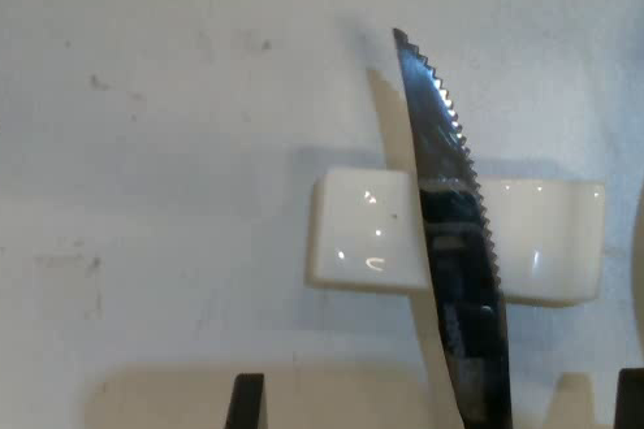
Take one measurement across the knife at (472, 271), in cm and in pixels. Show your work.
Actual span ≈ 1.6 cm
Opposite edges: (432, 278), (496, 268)
Span in pixels = √((496 - 432)² + (278 - 268)²) = 65 px
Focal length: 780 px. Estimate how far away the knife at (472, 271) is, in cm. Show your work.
Distance from the camera = focal length × actual span / span in pixels = 780 × 1.6 / 65 = 19.2 cm
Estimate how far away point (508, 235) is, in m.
0.20
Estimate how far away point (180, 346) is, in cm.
22.5
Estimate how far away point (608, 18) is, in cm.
21.4
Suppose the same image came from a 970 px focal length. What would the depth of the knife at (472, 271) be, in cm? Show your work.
Distance from the camera = focal length × actual span / span in pixels = 970 × 1.6 / 65 = 23.9 cm
